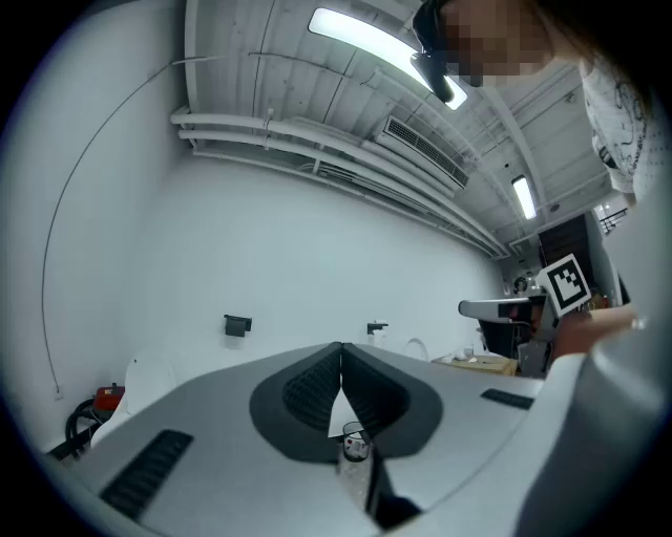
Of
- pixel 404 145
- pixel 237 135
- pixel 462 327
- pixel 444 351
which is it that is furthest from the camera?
pixel 462 327

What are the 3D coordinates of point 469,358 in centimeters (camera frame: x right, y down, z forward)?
(156.5, 106.6, 138.9)

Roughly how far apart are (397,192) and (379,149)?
24.89 inches

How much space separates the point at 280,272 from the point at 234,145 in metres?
1.60

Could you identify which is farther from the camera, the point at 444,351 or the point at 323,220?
the point at 444,351

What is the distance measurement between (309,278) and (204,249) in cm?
87.3

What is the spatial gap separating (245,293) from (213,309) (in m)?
0.26

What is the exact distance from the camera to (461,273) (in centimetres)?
226.8

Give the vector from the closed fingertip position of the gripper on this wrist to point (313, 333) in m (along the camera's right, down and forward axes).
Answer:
(-0.188, 0.452, 1.059)

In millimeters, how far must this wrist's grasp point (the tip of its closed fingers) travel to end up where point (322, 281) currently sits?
1215

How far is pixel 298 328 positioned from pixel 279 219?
3.055 ft

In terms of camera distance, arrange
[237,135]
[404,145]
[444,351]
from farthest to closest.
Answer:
1. [444,351]
2. [404,145]
3. [237,135]

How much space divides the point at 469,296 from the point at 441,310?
3.254 feet

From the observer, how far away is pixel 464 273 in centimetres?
231.5

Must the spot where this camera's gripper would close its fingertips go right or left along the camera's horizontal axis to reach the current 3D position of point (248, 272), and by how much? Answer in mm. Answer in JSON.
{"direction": "left", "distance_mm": 675}

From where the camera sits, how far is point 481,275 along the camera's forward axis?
8.624 feet

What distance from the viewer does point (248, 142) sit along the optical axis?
1.07m

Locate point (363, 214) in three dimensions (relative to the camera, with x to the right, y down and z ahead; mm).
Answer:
(304, -601, 1716)

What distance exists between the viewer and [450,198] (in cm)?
168.5

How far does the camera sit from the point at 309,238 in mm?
1379

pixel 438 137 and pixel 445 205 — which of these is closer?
pixel 438 137

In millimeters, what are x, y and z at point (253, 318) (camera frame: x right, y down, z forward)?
(-597, 364, 1038)

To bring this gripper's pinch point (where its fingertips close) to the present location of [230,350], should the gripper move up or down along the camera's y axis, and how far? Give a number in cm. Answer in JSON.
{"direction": "down", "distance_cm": 52.7}

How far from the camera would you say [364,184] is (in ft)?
5.54

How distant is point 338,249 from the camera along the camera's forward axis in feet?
4.80

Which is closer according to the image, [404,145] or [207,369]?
[207,369]

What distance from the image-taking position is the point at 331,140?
3.708ft
